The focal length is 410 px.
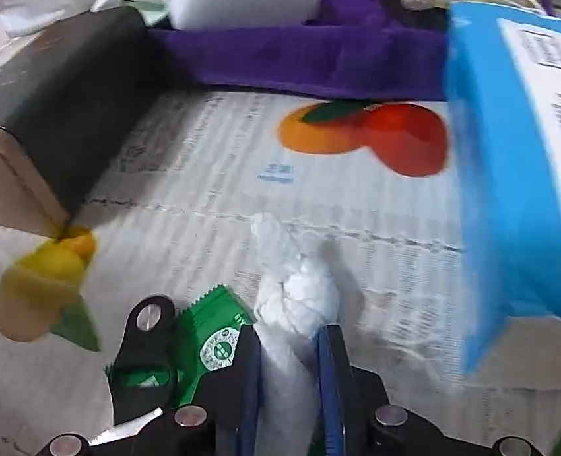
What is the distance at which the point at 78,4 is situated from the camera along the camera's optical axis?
1.171 ft

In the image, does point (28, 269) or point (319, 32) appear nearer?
point (28, 269)

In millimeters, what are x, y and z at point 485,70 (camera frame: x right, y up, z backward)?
(69, 54, -118)

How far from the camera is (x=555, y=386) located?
0.323 ft

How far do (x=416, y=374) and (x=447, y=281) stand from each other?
3.7cm

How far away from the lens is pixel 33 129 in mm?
144

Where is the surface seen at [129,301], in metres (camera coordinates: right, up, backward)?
(-0.059, -0.028, -0.148)

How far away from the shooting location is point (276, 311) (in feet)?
0.401

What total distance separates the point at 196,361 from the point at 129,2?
22.9 centimetres

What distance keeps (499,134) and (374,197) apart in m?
0.070

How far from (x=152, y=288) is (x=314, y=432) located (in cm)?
8.2

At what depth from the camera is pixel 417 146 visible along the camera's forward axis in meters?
0.179

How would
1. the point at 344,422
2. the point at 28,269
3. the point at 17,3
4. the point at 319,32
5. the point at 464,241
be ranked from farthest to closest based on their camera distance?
the point at 17,3 > the point at 319,32 > the point at 28,269 > the point at 464,241 > the point at 344,422

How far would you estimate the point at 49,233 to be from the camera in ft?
0.571

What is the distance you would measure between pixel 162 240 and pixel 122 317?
37mm

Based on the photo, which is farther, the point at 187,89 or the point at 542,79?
the point at 187,89

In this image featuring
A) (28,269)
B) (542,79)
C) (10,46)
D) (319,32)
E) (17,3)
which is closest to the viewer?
(542,79)

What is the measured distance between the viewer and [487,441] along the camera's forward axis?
99 mm

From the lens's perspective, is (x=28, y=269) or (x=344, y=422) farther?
(x=28, y=269)

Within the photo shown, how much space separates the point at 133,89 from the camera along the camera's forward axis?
205 mm

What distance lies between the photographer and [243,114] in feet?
0.686

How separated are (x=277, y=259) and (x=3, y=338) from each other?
126mm

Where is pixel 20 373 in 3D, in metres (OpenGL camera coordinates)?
(-0.105, -0.058, -0.132)
